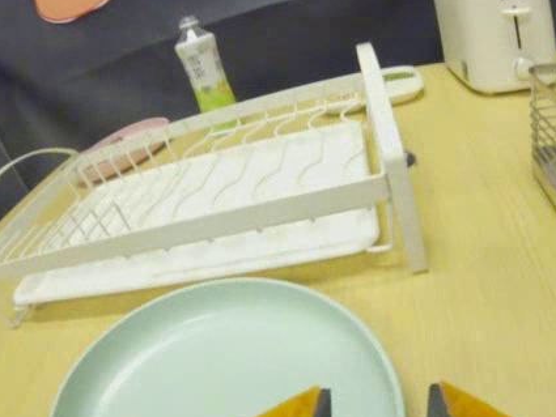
Give the pixel coordinates of a white toaster.
Answer: column 496, row 33
Is there a rack in this image?
Answer: Yes.
